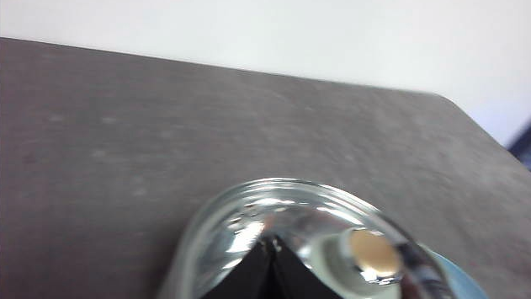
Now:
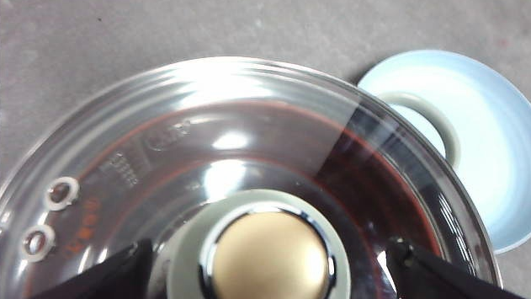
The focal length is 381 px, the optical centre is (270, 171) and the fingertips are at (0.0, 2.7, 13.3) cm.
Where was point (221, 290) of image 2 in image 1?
[355, 255]
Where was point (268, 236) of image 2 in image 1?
[372, 240]
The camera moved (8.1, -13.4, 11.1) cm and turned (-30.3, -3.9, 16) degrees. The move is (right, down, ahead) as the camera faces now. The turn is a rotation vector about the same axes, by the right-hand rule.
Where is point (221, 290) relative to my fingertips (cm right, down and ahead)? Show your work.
Match in image 1: (355, 255)
Lens distortion: small
Without the rotation = (355, 255) rotated by (30.3, 3.9, -16) degrees = (379, 17)
Shift in y = 17 - 290 = -273 px
Pixels from centre = 17 - 171 = -154 px
Depth = (focal length * move down - pixels from centre * move ahead) / shift = (381 * (-13.4) - (-154) * 11.1) / (-273) = (-5105.4 - (-1709.4)) / (-273) = -3396 / (-273) = 12.4 cm
Right of the camera = (x - centre x) * depth / focal length = (221 - 270) * 12.4 / 381 = -1.6 cm
Down from the camera = (y - centre y) * depth / focal length = (290 - 171) * 12.4 / 381 = 3.9 cm
From the fingertips = (right, down, depth) - fingertips = (-1.6, 3.9, 12.4) - (0.0, 2.7, 13.3) = (-1.6, 1.2, -0.9) cm
Between the fingers? yes
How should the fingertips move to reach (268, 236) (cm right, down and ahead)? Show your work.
Match in image 1: (372, 240)
Lens distortion: small
Without the rotation = (372, 240) rotated by (30.3, 3.9, -16) degrees = (395, -5)
Shift in y = -5 - 236 = -241 px
Pixels from centre = -5 - 171 = -176 px
Depth = (focal length * move down - pixels from centre * move ahead) / shift = (381 * (-13.4) - (-176) * 11.1) / (-241) = (-5105.4 - (-1953.6)) / (-241) = -3151.8 / (-241) = 13.1 cm
Right of the camera = (x - centre x) * depth / focal length = (268 - 270) * 13.1 / 381 = -0.1 cm
Down from the camera = (y - centre y) * depth / focal length = (236 - 171) * 13.1 / 381 = 2.2 cm
From the fingertips = (right, down, depth) - fingertips = (-0.1, 2.2, 13.1) - (0.0, 2.7, 13.3) = (-0.1, -0.5, -0.2) cm
Between the fingers? yes
